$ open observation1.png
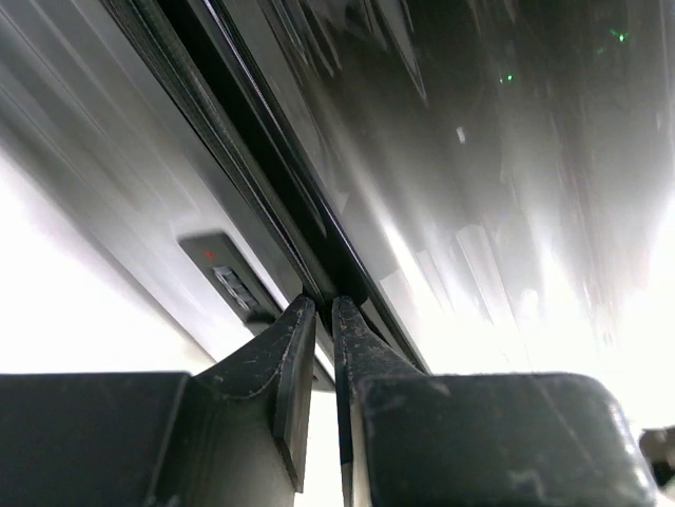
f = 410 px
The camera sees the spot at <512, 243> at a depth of 0.141 metres.
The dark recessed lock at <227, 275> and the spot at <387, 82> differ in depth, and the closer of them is the spot at <387, 82>.
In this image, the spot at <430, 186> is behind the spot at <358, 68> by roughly 0.023 metres.
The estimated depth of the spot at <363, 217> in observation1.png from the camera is 0.134 metres.
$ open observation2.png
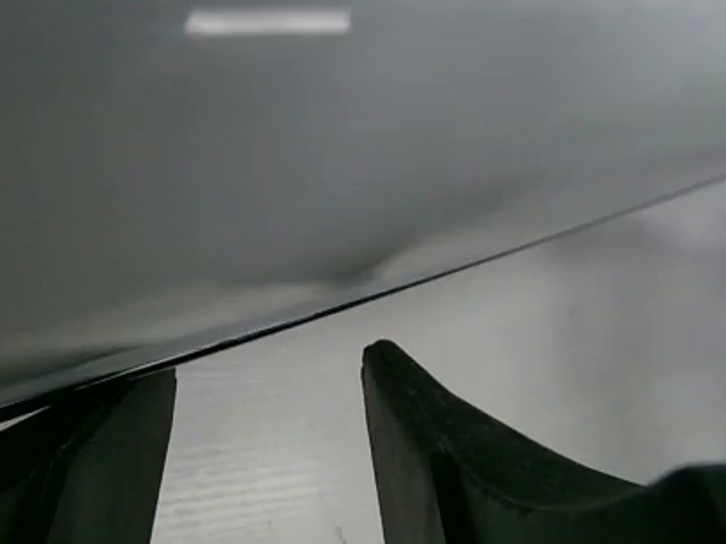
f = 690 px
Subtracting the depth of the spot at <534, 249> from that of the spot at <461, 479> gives -0.309 metres.
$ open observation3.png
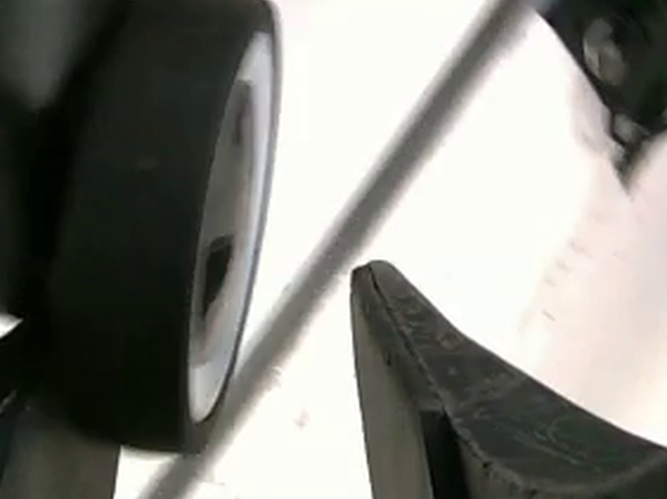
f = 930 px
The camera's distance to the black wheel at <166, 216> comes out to 0.096 metres.
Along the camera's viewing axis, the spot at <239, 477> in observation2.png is 0.265 metres out.
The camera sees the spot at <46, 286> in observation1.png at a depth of 0.164 metres.
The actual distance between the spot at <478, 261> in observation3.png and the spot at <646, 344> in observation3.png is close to 0.132 metres.
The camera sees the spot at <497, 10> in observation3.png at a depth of 0.400 metres.
